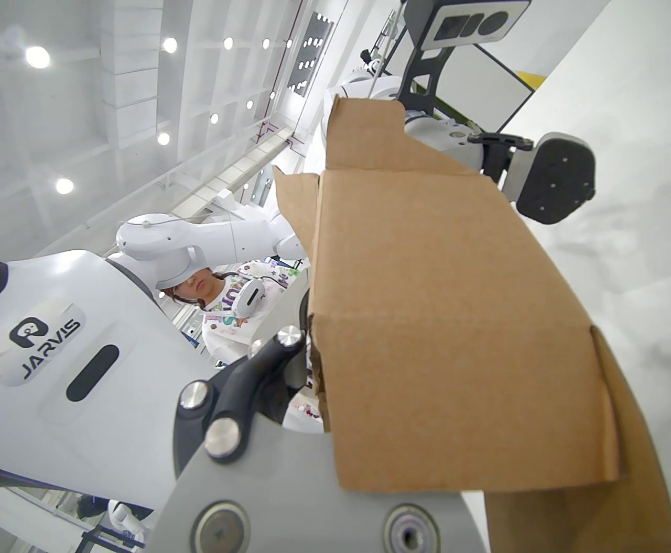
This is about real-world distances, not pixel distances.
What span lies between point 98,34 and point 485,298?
5251 mm

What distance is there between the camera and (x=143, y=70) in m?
3.711

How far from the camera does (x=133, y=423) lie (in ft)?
0.963

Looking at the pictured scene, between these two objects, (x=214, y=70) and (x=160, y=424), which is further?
(x=214, y=70)

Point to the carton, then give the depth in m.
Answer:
[445, 314], 0.068 m

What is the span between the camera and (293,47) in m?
5.365

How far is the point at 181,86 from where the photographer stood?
4137 mm

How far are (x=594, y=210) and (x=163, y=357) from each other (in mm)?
550

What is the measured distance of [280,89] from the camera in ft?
20.031

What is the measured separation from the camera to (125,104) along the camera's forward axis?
3.768m

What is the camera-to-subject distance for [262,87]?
18.829ft

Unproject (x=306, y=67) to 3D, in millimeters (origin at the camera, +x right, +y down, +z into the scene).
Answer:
(-575, -4421, 5548)

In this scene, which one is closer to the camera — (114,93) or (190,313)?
(114,93)

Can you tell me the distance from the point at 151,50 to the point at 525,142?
5.581 m

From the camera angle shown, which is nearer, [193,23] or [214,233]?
[214,233]

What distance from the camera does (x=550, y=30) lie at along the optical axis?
43.79 inches

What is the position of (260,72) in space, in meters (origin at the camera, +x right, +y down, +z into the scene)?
(-1.589, -4.214, 5.405)

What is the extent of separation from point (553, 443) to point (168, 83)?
590.2 centimetres
